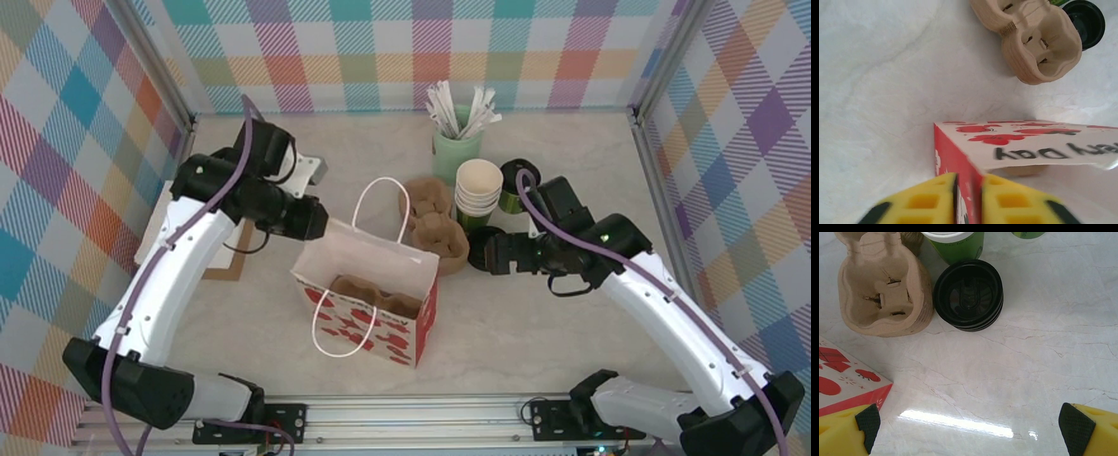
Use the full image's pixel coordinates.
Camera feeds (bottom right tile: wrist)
You're looking through the wrist camera. How would you move to aim straight at the carrier near (884, 292)? Give it in centimetres. left by 11.7 and up by 2.5
How far should I advance the hand so its fingertips are level with the carrier near (884, 292)? Give it in centimetres. Just the number. 19.3
